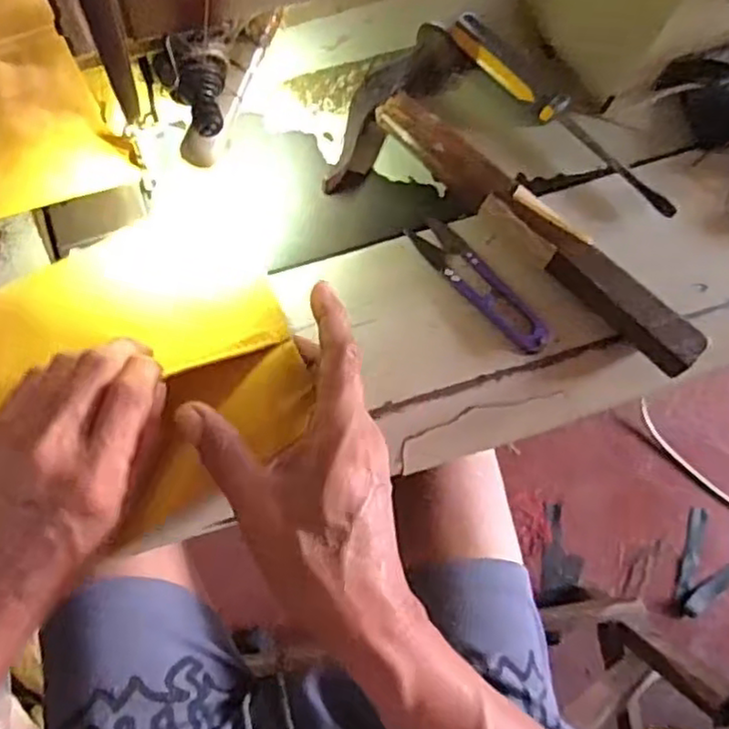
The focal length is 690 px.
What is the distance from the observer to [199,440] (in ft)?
1.02

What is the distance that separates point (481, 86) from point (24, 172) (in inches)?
11.21

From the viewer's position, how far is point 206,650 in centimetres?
53.0

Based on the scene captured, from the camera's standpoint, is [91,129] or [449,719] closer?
[449,719]

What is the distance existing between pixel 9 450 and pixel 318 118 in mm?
268

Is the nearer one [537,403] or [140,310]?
[140,310]

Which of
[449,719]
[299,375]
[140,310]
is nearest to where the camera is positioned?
[449,719]

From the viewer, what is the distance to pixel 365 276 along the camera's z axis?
1.303 ft

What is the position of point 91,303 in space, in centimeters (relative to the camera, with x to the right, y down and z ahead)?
(-15.3, -3.4, 36.7)

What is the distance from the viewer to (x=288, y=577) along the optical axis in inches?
11.43

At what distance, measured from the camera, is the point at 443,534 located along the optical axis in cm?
54.4

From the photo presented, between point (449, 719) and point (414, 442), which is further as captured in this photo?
point (414, 442)

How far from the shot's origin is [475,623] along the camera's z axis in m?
0.52

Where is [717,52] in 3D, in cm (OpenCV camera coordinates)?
(19.9, -18.0, 41.5)

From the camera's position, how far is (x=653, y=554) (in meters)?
1.18

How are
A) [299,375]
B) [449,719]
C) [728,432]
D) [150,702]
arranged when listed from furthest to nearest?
1. [728,432]
2. [150,702]
3. [299,375]
4. [449,719]

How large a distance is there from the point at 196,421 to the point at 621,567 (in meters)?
1.02

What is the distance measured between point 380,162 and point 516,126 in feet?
0.29

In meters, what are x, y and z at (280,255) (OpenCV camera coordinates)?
(-0.050, -0.064, 0.392)

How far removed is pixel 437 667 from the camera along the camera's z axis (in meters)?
0.30

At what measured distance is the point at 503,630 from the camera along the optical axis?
523mm

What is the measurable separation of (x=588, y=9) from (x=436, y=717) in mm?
380

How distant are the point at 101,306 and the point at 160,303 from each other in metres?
0.03
